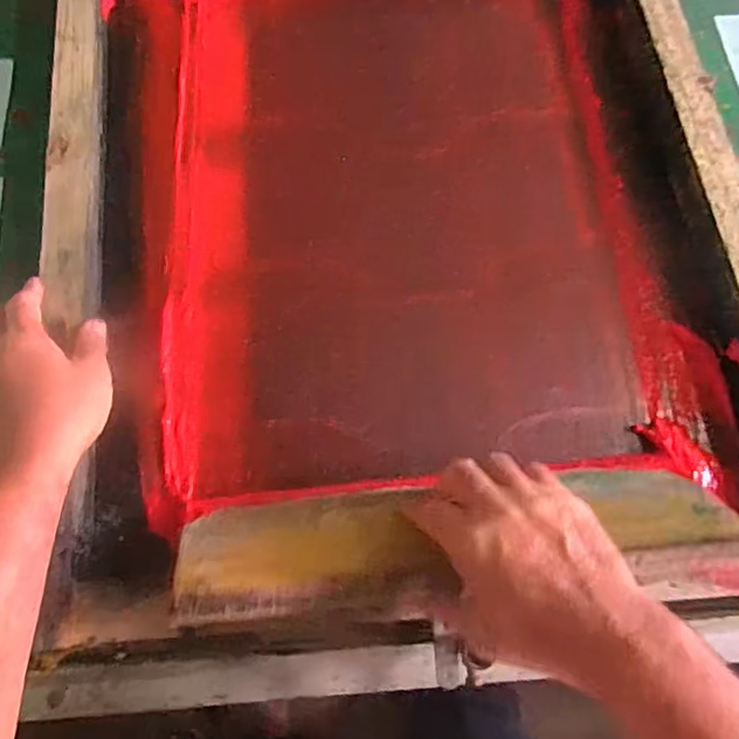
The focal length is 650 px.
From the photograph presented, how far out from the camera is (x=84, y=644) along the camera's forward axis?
44.7 cm

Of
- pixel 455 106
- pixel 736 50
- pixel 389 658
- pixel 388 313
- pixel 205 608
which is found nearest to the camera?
pixel 205 608

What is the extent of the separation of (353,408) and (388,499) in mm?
103

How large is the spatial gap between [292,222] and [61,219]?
21.0 cm

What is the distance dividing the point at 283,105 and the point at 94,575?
474 mm

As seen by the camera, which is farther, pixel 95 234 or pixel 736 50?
pixel 736 50

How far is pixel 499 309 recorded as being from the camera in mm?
608

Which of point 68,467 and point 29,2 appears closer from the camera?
point 68,467

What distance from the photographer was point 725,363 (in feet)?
1.956

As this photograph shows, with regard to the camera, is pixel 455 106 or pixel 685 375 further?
pixel 455 106

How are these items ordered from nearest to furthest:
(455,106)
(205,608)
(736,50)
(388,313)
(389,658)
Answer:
1. (205,608)
2. (389,658)
3. (388,313)
4. (455,106)
5. (736,50)

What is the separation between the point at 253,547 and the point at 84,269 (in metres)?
0.275

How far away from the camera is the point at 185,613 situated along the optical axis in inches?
16.33

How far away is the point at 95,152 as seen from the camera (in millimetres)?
576

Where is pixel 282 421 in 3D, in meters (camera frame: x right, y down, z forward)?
(-0.077, 0.043, 0.550)

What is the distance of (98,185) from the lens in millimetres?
574

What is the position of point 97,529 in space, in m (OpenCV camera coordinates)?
(-0.215, 0.124, 0.499)

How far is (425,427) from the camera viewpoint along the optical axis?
562 mm

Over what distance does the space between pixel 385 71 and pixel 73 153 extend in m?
0.336

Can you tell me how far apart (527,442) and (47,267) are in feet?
1.409

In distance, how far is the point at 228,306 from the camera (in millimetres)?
570

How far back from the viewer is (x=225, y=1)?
2.239 feet

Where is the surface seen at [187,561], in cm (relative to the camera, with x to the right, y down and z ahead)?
(-12.7, 13.1, 44.6)
